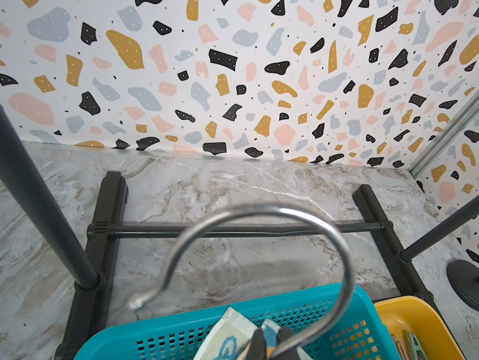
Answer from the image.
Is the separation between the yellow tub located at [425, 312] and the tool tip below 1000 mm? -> Yes.
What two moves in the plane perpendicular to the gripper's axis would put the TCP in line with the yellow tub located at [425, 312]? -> 269 mm right and 257 mm down.
